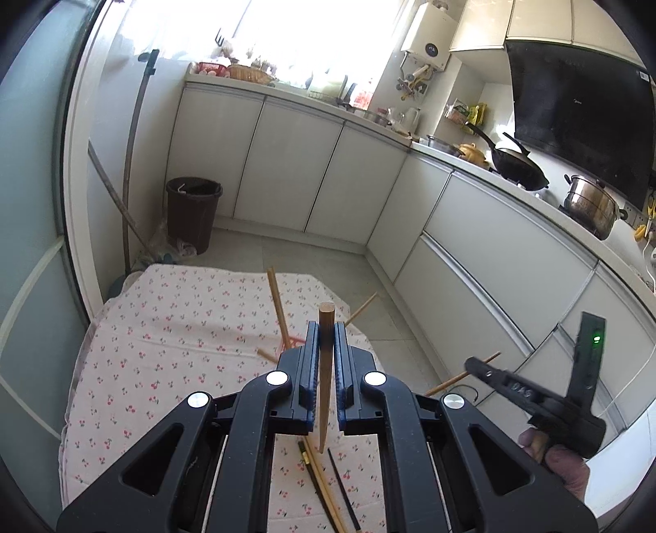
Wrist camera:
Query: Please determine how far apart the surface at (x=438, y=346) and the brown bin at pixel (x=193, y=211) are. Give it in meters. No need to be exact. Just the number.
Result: 1.12
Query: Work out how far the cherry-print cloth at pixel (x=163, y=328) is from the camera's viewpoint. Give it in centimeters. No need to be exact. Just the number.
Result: 41
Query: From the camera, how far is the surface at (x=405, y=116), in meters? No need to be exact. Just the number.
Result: 1.51
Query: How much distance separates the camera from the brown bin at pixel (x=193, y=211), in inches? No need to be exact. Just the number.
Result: 35
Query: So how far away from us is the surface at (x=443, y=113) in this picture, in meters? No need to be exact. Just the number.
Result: 1.35
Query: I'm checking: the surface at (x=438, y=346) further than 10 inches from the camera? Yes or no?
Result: Yes
